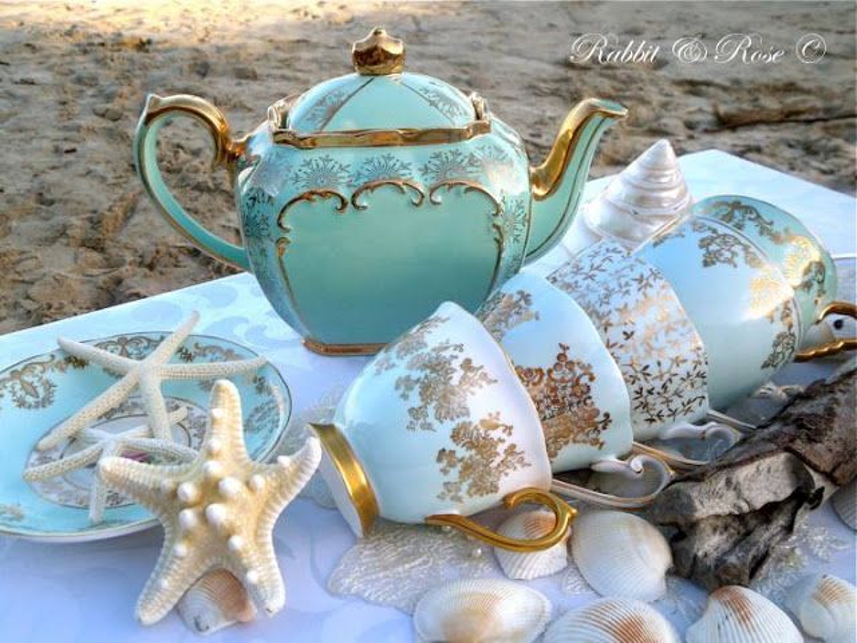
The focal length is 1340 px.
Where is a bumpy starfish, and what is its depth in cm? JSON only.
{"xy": [214, 509], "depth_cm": 46.2}
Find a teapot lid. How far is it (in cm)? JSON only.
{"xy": [379, 105], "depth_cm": 57.3}
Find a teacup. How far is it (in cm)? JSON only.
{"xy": [438, 434], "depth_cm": 48.9}
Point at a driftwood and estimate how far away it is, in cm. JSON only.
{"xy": [762, 486], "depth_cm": 49.0}
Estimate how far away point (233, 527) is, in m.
0.467
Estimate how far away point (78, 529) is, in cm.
48.7
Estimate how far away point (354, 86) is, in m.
0.585
